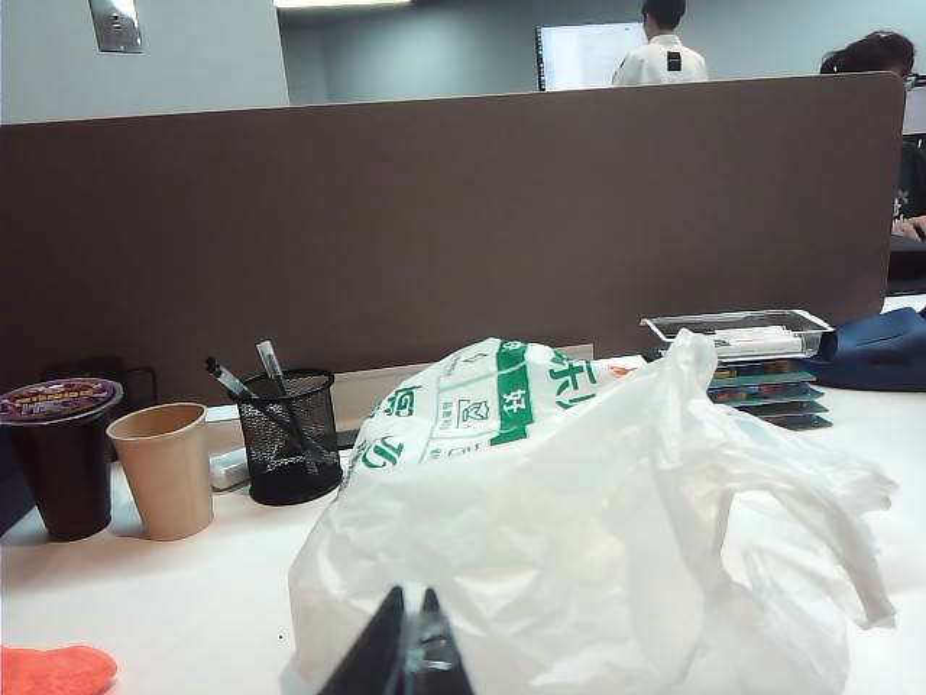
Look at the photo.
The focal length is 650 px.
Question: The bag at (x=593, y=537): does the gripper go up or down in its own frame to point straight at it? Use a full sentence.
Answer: In the gripper's own frame, the vertical direction toward the bag at (x=593, y=537) is down.

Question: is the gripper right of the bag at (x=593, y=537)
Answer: Nope.

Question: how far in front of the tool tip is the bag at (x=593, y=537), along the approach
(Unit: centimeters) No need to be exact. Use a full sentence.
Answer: Moving straight along its axis, the tool tip reaches the level of the bag at (x=593, y=537) after 18 cm.

